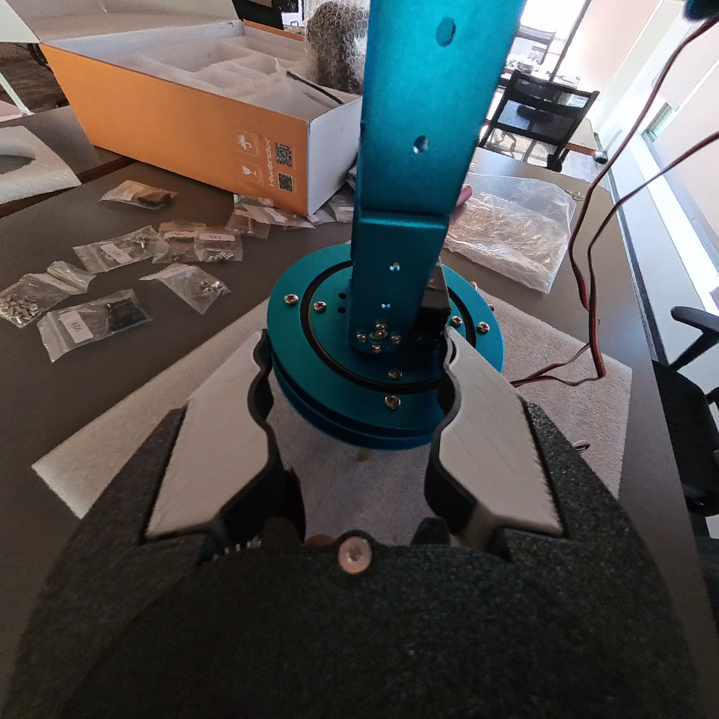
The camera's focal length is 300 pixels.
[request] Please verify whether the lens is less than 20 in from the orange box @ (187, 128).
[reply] yes
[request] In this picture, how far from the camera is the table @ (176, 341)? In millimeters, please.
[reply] 216 mm
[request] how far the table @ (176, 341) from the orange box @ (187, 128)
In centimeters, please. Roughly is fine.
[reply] 23 cm
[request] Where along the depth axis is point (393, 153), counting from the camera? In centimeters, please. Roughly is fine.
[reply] 7 cm
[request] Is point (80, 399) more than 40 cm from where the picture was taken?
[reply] no
